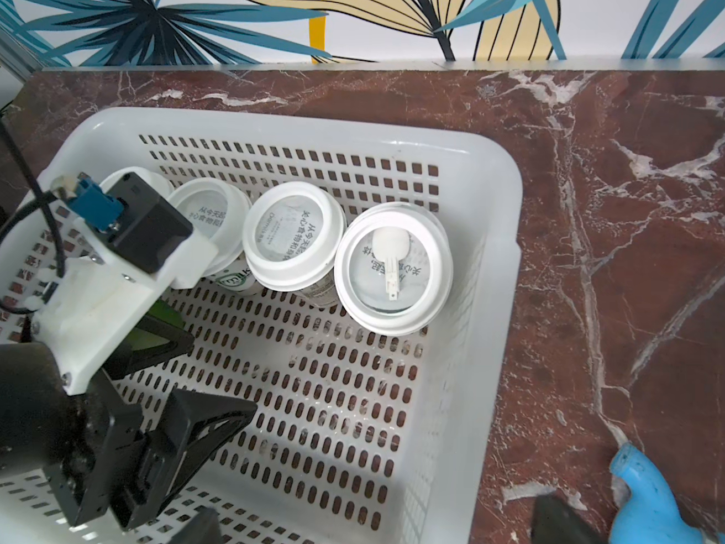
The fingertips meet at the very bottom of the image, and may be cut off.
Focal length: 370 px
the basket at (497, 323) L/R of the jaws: Right.
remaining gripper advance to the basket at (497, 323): 0.089 m.
